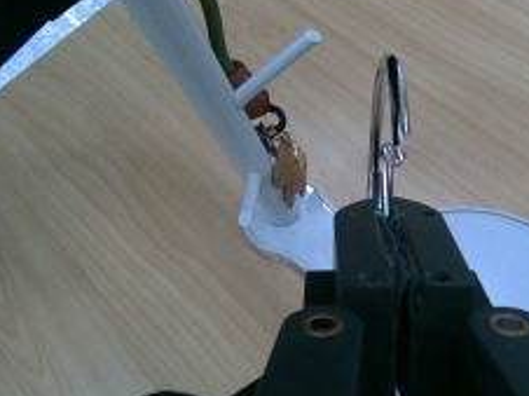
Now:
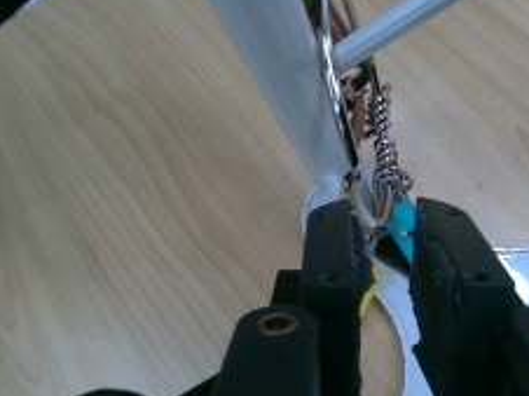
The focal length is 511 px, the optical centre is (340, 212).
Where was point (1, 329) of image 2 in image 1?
[5, 337]
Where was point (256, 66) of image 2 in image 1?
[194, 100]
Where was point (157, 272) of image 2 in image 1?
[133, 276]
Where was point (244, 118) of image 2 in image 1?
[193, 153]
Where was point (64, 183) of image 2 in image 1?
[50, 218]
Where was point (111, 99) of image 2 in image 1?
[84, 149]
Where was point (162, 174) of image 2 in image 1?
[131, 202]
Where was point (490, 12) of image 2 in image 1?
[371, 60]
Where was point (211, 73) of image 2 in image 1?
[165, 122]
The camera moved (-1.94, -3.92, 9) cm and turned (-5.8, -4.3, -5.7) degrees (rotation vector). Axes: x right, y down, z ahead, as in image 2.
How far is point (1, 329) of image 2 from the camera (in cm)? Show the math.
In image 1: (5, 337)
Lens distortion: small
Without the rotation = (5, 337) rotated by (5.8, 4.3, 5.7) degrees = (55, 249)
Parallax in y = 249 - 329 = -80 px
Pixels from centre = 249 - 212 = 37 px
Depth = (focal length * move down - pixels from centre * move ahead) / parallax = (511 * (-3.92) - 37 * 9) / (-80) = (-2003.12 - 333) / (-80) = -2336.12 / (-80) = 29.2 cm
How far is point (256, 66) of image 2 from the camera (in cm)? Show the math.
In image 1: (194, 100)
Lens distortion: small
Without the rotation = (194, 100) rotated by (5.8, 4.3, 5.7) degrees = (246, 35)
Parallax in y = 35 - 66 = -31 px
Pixels from centre = 35 - 212 = -177 px
Depth = (focal length * move down - pixels from centre * move ahead) / parallax = (511 * (-3.92) - (-177) * 9) / (-31) = (-2003.12 - (-1593)) / (-31) = -410.12 / (-31) = 13.2 cm
